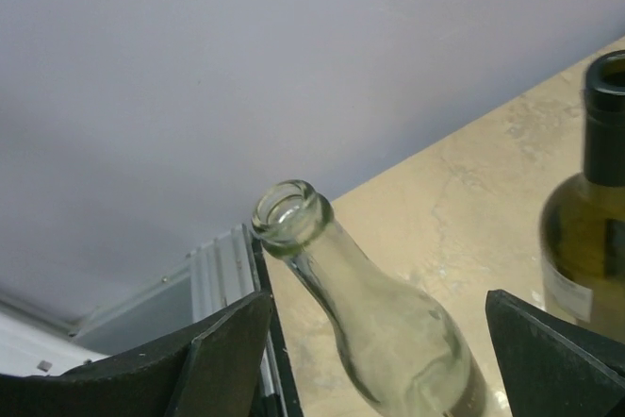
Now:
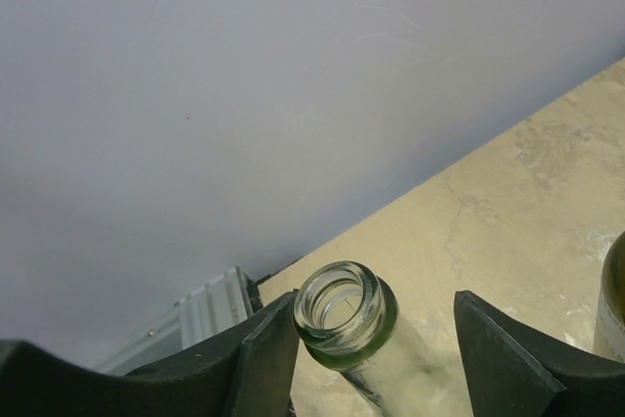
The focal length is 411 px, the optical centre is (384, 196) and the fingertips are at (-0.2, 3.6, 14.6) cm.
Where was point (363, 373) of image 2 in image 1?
[305, 264]
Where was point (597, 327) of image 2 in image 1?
[543, 277]
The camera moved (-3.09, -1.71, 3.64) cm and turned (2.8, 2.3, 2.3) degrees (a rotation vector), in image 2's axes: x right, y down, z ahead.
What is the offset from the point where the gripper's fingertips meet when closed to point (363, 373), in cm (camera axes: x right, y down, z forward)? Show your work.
Match in image 1: (305, 264)
Lens distortion: small
With the camera's turn undone = (305, 264) rotated by (-2.8, -2.3, -2.3) degrees = (290, 289)
Parallax in y = 289 − 373 = -84 px
Pixels from centre = 289 − 196 = 93 px
Depth = (focal length × move down − pixels from centre × move ahead) ÷ parallax = (411 × (-1.71) − 93 × 3.64) ÷ (-84) = (-702.81 − 338.52) ÷ (-84) = -1041.33 ÷ (-84) = 12.4 cm
Right of the camera = (x − centre x) × depth ÷ focal length = (363 − 384) × 12.4 ÷ 411 = -0.6 cm
Down from the camera = (y − centre y) × depth ÷ focal length = (373 − 196) × 12.4 ÷ 411 = 5.3 cm
Offset = (right, down, depth) − fingertips = (-0.6, 5.3, 12.4) − (-0.2, 3.6, 14.6) = (-0.4, 1.7, -2.2) cm
Between the fingers? maybe
